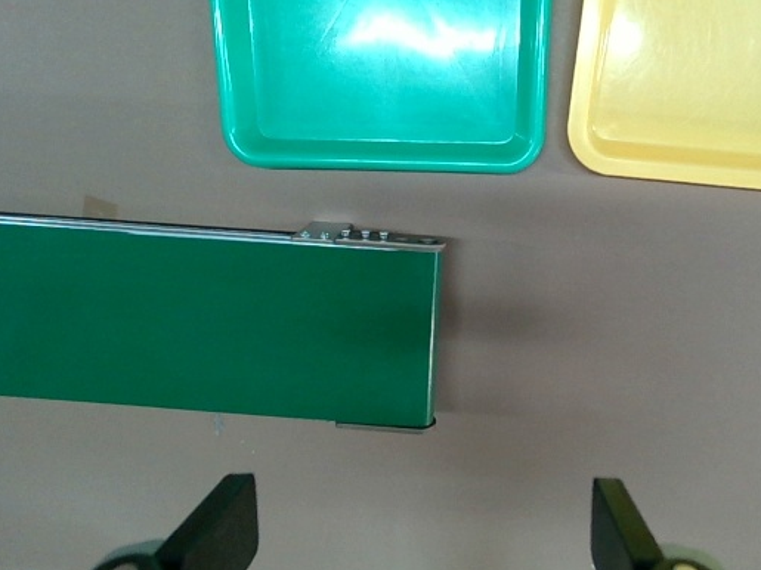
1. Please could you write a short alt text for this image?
Gripper's view of a green belt and two colourful trays on a plain surface.
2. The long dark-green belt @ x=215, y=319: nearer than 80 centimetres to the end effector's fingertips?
yes
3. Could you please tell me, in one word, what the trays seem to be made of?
Plastic
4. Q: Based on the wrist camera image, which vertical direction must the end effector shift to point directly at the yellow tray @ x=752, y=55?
up
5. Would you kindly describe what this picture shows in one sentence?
A dark-green conveyor-like belt extends in from the left over a plain greyish-brown surface, with a turquoise tray and a yellow tray at the top and two dark gripper fingers at the bottom edge.
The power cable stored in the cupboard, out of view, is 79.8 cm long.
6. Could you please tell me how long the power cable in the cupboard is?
79.8 cm
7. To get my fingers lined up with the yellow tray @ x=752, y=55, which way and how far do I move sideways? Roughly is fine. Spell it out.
twenty-three centimetres to the right
